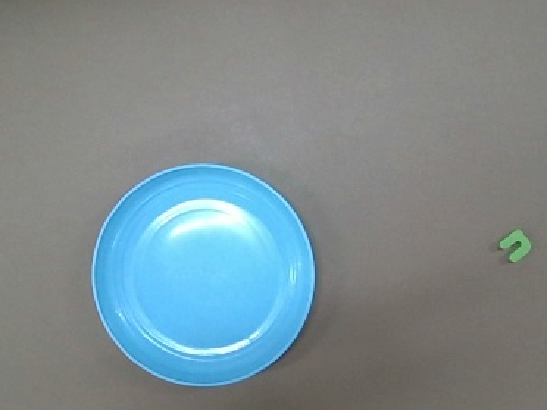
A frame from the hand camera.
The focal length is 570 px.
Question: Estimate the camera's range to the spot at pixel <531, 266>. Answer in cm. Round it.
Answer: About 52 centimetres.

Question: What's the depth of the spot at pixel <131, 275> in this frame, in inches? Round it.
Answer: Close to 20 inches.

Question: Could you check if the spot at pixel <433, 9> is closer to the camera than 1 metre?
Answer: yes

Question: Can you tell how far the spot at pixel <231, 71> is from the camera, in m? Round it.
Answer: Approximately 0.53 metres.

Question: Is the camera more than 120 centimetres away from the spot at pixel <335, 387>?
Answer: no

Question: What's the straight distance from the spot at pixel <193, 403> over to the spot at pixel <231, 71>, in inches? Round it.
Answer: I'd say 12 inches.

